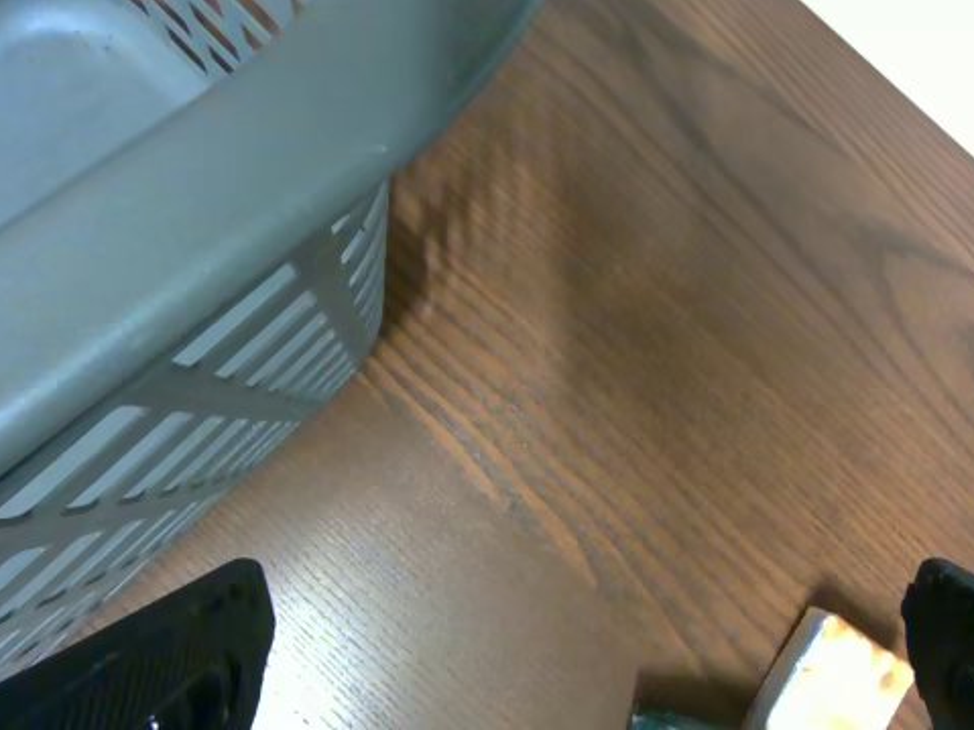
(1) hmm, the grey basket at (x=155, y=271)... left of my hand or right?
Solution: Easy: left.
